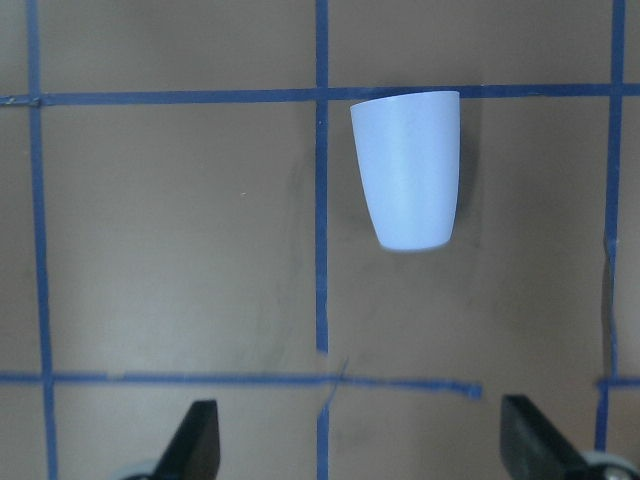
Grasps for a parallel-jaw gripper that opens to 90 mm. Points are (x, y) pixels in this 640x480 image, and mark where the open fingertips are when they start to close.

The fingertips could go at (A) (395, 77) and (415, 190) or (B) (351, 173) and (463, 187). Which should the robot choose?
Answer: B

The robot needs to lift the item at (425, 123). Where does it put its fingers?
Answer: [[353, 182], [466, 169]]

